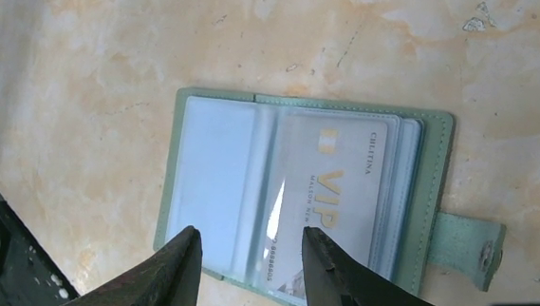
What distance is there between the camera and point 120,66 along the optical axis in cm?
29.9

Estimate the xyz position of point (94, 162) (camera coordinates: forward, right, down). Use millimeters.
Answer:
(310, -134, 7)

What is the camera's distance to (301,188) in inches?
7.69

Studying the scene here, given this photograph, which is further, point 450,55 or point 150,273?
point 450,55

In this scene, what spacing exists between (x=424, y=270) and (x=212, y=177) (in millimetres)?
118

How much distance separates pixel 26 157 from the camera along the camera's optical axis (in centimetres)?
37.1

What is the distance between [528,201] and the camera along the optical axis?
5.97 inches

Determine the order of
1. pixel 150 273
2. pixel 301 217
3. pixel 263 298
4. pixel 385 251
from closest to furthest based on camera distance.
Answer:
pixel 150 273, pixel 385 251, pixel 301 217, pixel 263 298

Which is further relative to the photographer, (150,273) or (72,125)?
(72,125)

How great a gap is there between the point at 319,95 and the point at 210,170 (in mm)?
73

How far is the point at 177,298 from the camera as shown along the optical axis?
0.101 m

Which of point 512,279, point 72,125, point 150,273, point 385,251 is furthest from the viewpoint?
point 72,125

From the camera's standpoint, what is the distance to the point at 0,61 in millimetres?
414

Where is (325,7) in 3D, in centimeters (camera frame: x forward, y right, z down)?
(20.7, 2.8, -7.2)

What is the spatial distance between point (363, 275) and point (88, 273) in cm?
27.1

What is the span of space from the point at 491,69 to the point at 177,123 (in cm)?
17.0

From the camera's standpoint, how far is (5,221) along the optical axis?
0.383 m

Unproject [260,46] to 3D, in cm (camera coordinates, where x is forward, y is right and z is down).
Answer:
(22.8, -0.5, -5.8)

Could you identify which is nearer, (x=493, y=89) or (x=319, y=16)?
(x=493, y=89)

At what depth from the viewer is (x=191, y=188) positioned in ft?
0.775

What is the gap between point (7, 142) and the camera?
0.395 metres

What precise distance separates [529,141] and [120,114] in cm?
25.0

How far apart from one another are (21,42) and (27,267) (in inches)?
8.29
